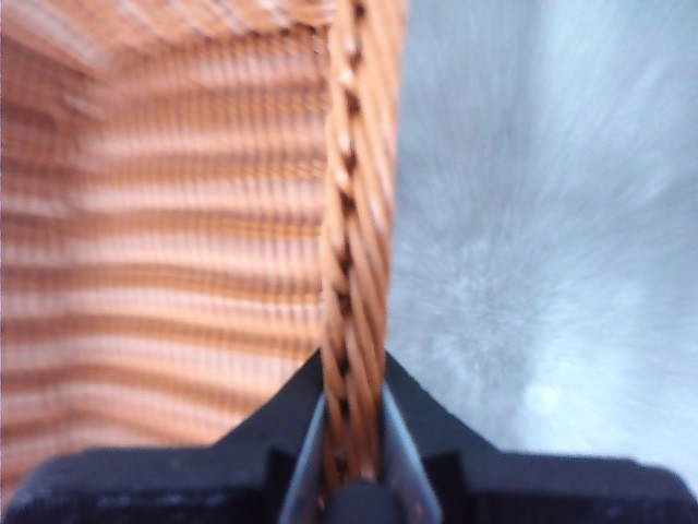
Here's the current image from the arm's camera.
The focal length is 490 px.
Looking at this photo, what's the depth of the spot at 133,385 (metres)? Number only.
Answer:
0.228
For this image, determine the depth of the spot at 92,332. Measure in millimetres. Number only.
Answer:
233
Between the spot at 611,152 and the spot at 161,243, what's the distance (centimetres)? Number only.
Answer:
18.6
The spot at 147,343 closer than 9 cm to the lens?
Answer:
nope
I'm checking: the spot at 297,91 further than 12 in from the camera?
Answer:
nope
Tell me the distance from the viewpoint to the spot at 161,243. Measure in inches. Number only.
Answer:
8.7
